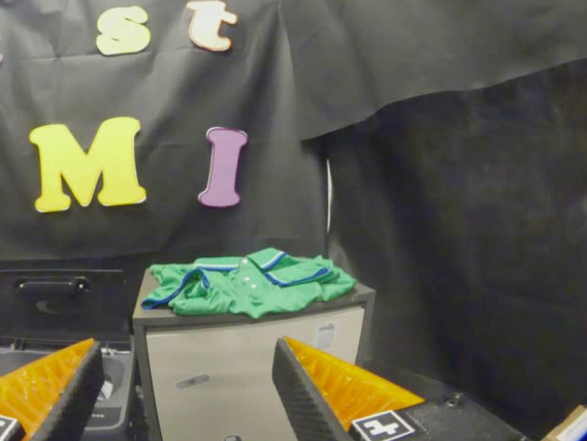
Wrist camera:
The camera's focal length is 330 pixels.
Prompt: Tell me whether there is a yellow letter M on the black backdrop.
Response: Yes, a yellow letter M is on the black backdrop.

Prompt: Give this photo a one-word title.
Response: Workspace

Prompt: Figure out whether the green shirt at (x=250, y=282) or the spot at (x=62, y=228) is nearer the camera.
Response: the green shirt at (x=250, y=282)

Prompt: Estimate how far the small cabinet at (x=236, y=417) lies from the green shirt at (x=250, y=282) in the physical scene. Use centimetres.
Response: roughly 29.1 cm

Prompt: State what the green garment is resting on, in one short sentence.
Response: The green garment is resting on top of a small cabinet.

